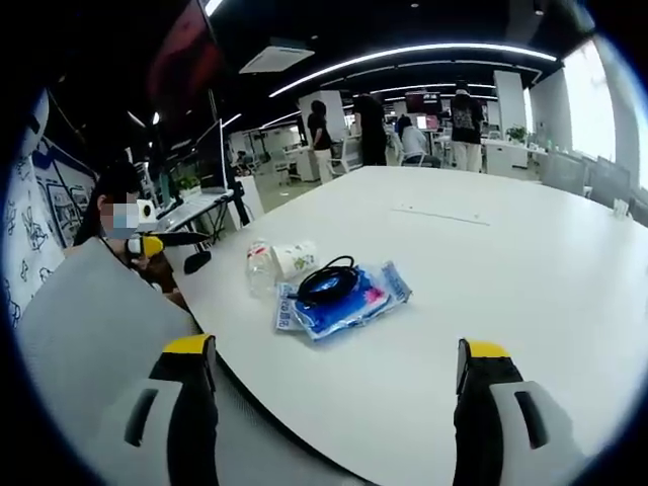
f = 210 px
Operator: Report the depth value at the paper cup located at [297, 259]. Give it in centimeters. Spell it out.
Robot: thirty-nine centimetres
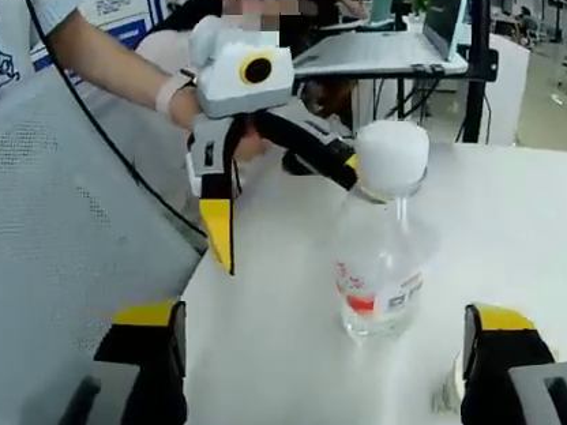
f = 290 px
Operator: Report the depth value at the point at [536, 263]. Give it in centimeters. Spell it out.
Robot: twenty-one centimetres
